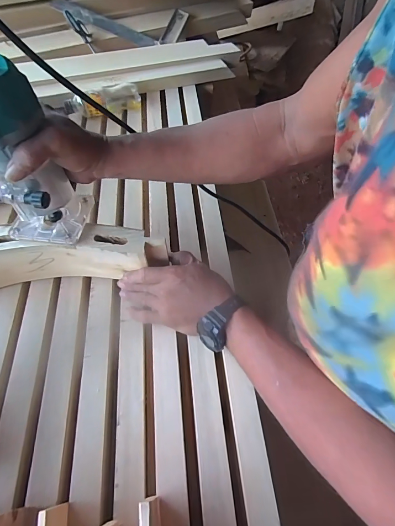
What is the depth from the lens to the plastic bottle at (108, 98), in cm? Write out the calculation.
Edges: (58, 110), (140, 101)
Real size parallel to the image plane: about 19.3 cm
Apparent size = sqrt((140 - 58)^2 + (110 - 101)^2) = 82 px
Focal length: about 310 px
Distance = focal length * real size / apparent size = 310 * 19.3 / 82 = 73.0 cm
